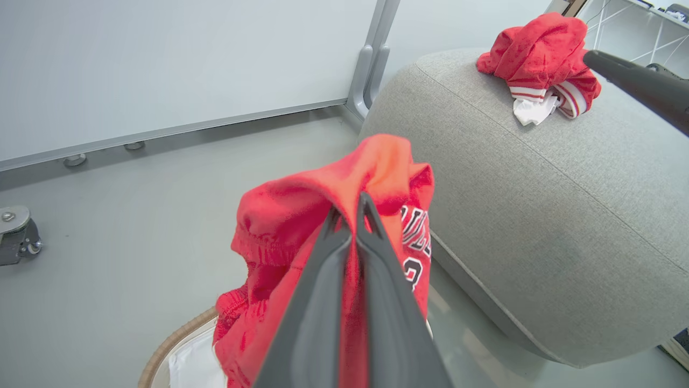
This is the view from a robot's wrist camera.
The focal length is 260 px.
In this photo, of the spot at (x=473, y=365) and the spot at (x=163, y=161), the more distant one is the spot at (x=163, y=161).
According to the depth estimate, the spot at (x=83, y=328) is 35 cm from the camera.
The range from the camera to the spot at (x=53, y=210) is 44 cm.
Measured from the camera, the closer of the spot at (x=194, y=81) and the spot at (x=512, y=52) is the spot at (x=512, y=52).
